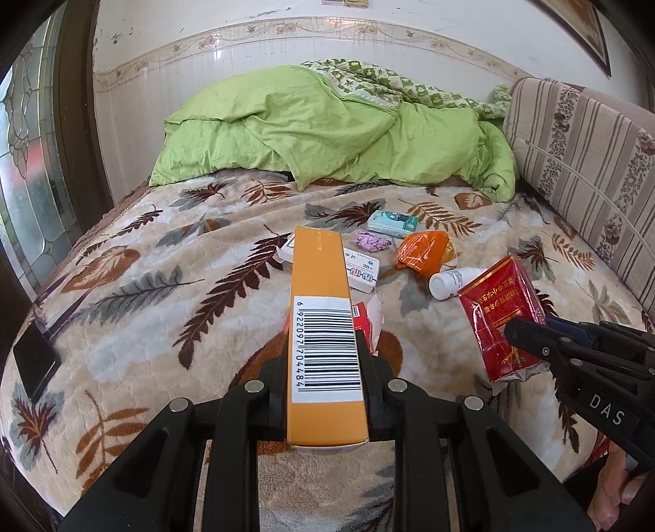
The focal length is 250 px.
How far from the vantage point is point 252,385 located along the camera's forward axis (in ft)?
0.252

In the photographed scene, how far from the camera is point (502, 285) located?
144 millimetres

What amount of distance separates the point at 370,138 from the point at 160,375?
62.4cm

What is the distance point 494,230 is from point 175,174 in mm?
773

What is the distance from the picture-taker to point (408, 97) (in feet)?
2.187

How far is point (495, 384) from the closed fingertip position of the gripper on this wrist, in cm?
13.6

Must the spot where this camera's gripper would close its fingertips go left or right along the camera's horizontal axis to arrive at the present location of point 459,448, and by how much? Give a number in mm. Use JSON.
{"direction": "right", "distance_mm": 40}

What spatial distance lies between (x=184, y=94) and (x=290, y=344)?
1054mm

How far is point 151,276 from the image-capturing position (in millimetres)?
262

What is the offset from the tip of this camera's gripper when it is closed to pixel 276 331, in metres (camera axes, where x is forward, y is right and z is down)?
(0.091, -0.045, 0.019)

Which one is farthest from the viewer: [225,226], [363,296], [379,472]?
[225,226]

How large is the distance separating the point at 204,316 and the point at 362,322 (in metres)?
0.157

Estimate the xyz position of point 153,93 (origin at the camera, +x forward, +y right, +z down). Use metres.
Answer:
(0.621, -0.681, -0.708)

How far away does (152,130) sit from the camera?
71.6 cm

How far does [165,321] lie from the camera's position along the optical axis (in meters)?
0.217

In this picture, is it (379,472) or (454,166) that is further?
(454,166)

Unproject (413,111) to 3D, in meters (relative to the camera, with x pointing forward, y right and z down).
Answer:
(0.601, 0.256, -0.474)

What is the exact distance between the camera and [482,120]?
62.9 centimetres

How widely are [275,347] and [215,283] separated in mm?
114

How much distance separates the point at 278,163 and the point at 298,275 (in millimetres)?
499

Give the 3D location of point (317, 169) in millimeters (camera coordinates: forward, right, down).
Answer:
(534, -19, -231)

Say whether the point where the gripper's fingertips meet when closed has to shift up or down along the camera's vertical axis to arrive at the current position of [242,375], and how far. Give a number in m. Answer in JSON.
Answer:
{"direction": "down", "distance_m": 0.047}

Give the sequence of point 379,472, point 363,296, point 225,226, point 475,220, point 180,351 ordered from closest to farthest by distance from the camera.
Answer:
point 379,472 → point 180,351 → point 363,296 → point 225,226 → point 475,220

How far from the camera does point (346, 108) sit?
54.8cm

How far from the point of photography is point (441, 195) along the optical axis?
0.549 m

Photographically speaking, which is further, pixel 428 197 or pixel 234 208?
pixel 428 197

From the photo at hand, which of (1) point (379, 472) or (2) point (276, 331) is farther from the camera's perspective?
(2) point (276, 331)
